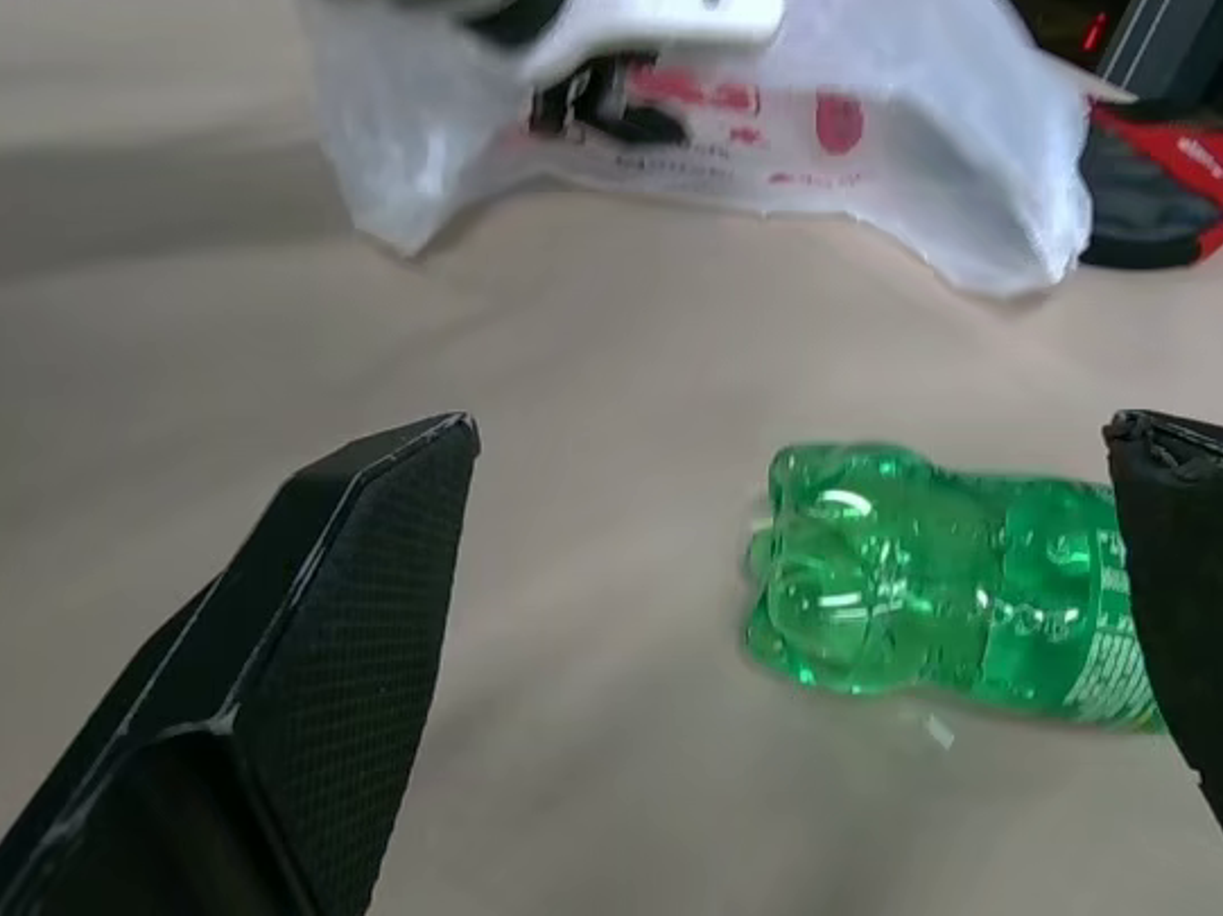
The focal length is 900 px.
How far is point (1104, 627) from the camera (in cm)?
20.0
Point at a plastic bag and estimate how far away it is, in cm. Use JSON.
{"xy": [905, 107], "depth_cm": 37.4}
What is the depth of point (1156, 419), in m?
0.092
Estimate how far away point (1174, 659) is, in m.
0.085
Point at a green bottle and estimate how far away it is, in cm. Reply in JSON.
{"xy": [905, 571], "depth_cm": 20.2}
